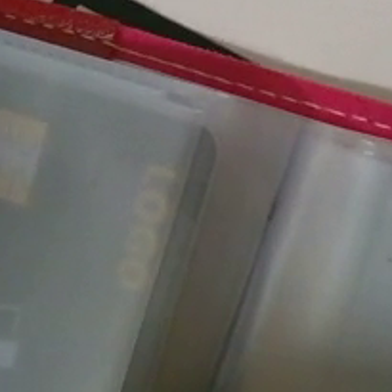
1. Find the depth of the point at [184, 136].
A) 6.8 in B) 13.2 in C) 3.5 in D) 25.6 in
C) 3.5 in
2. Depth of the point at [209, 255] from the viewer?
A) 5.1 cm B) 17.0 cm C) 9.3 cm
C) 9.3 cm
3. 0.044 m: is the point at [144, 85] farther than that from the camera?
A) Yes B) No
A) Yes
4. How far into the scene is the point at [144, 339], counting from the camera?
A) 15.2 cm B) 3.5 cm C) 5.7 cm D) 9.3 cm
D) 9.3 cm
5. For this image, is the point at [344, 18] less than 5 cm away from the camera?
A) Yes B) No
B) No
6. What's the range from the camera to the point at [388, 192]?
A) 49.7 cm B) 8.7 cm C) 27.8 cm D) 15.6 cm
B) 8.7 cm
